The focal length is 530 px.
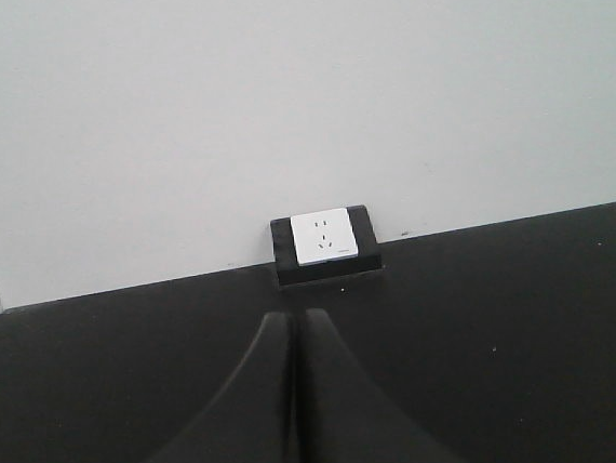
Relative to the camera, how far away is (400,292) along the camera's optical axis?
2.216 ft

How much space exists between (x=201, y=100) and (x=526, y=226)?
508 millimetres

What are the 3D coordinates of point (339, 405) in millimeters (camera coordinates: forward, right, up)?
(79, 5, -25)

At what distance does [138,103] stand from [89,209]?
17.4 centimetres

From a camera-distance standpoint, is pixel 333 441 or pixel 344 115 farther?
pixel 344 115

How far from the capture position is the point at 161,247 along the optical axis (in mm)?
794

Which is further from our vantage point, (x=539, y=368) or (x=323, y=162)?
(x=323, y=162)

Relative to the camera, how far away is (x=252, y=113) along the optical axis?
2.401ft

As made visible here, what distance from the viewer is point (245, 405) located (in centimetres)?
7.8

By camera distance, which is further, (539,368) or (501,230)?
(501,230)

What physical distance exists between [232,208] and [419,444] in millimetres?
727

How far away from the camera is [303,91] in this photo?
28.67 inches

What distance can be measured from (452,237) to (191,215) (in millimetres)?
392

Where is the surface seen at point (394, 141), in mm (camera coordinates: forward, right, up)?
(770, 127, 132)

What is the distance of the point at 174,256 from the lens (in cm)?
80.2

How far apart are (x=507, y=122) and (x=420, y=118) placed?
0.129m

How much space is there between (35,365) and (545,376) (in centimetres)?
56.5

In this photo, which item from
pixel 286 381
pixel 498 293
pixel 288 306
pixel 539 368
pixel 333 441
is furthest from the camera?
pixel 288 306

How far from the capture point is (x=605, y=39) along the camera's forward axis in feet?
2.449

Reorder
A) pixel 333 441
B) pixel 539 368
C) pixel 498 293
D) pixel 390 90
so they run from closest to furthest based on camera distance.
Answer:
pixel 333 441
pixel 539 368
pixel 498 293
pixel 390 90

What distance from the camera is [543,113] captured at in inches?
30.63

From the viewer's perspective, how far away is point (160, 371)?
1.936ft

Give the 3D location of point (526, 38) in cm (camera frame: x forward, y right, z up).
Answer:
(73.4, 30.2, 26.7)
